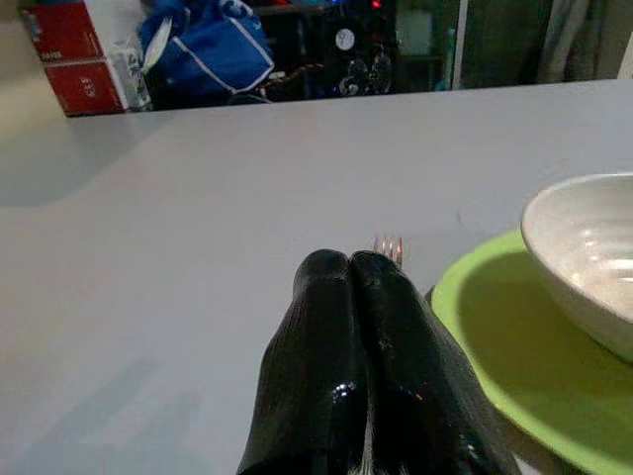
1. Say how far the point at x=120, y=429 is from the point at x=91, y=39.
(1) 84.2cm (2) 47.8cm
(1) 84.2cm
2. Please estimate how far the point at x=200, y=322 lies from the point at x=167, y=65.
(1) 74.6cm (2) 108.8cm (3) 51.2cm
(1) 74.6cm
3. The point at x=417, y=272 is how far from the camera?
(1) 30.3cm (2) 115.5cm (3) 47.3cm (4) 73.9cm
(1) 30.3cm
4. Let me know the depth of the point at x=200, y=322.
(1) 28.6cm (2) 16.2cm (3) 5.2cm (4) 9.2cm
(1) 28.6cm
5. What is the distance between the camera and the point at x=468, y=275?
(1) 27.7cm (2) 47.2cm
(1) 27.7cm
